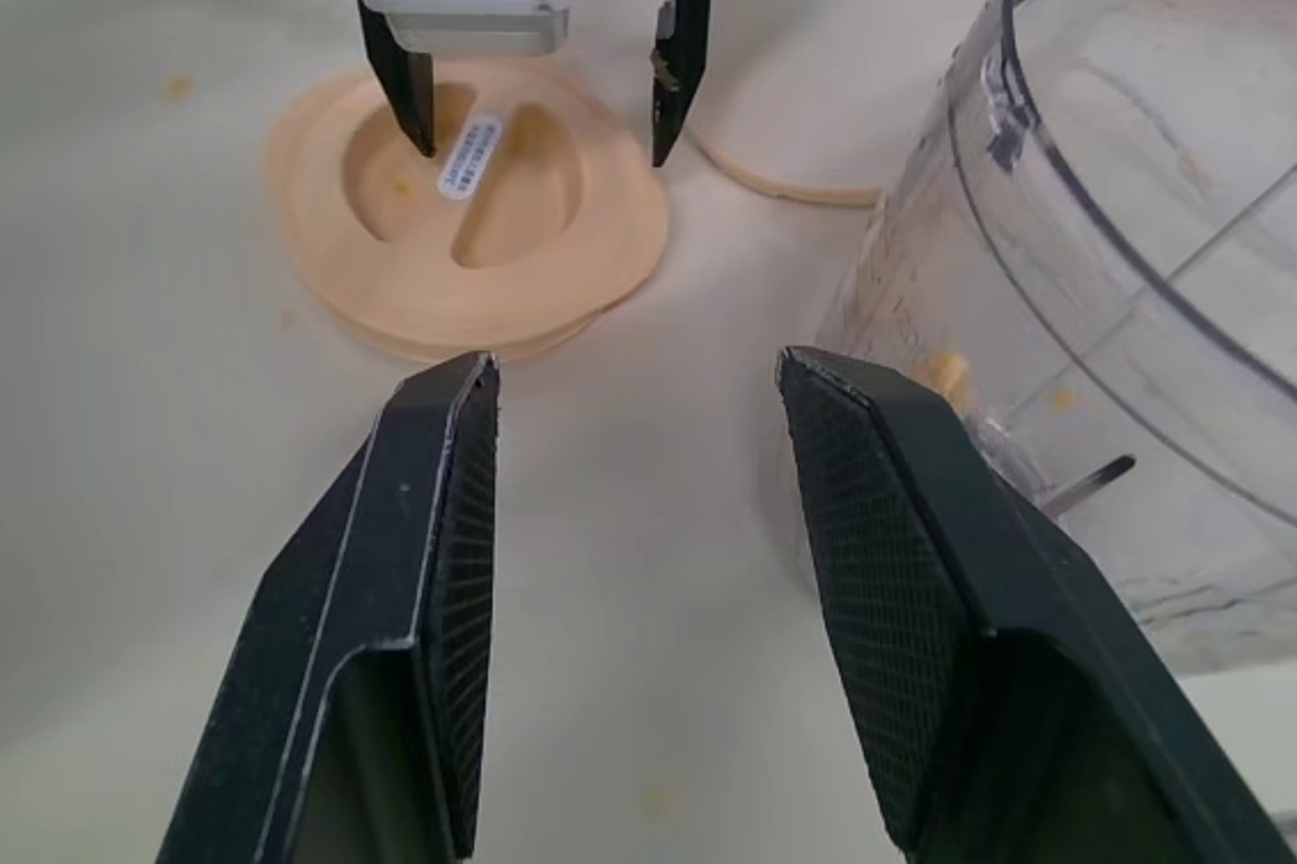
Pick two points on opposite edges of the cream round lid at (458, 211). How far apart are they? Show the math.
Physical size ~ 13.1 cm
Opposite edges: (282, 231), (662, 190)
Size in pixels = sqrt((662 - 282)**2 + (231 - 190)**2) = 382 px
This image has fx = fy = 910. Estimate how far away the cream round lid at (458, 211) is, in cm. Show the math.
Depth = focal length * physical size / size in pixels = 910 * 13.1 / 382 = 31.2 cm
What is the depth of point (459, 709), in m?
0.067
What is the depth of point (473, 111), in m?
0.318
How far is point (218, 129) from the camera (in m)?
0.328
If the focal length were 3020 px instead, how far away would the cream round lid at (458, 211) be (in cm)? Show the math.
Depth = focal length * physical size / size in pixels = 3020 * 13.1 / 382 = 103.6 cm
